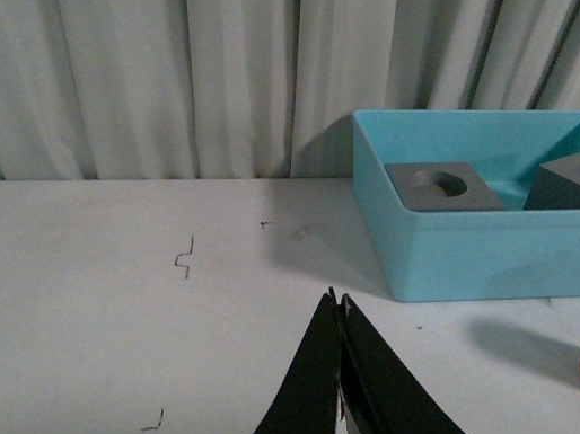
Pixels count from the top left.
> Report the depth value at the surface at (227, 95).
53.3 centimetres.
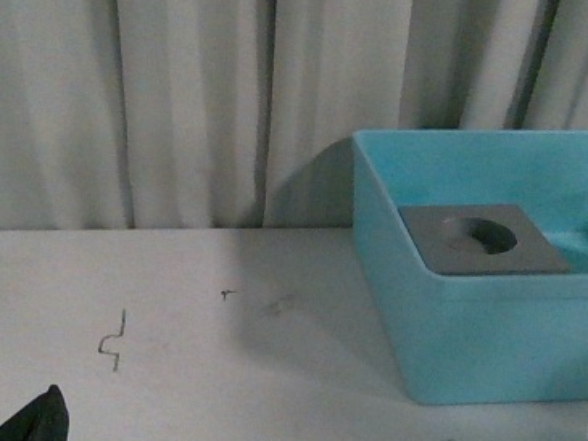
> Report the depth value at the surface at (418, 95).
57.2 centimetres.
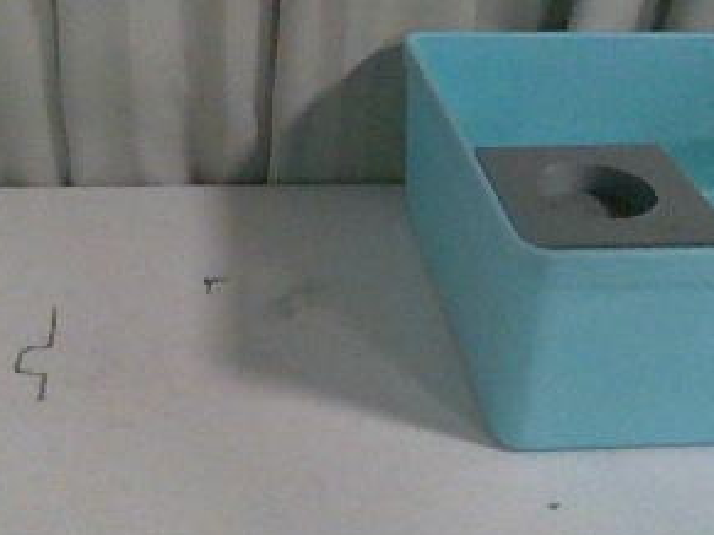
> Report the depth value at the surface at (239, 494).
39.7 centimetres.
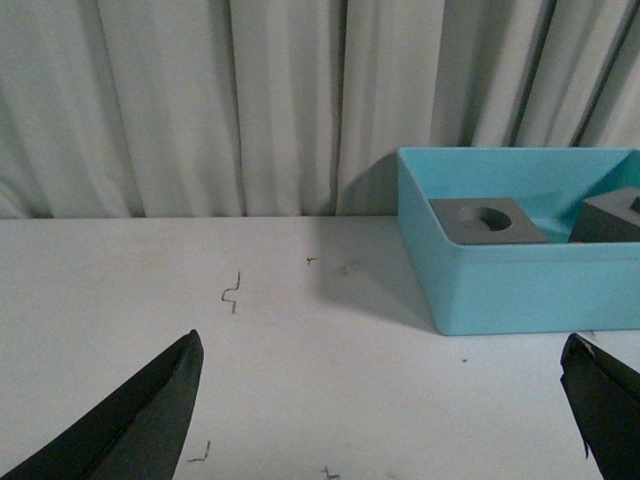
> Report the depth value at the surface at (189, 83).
51.0 centimetres.
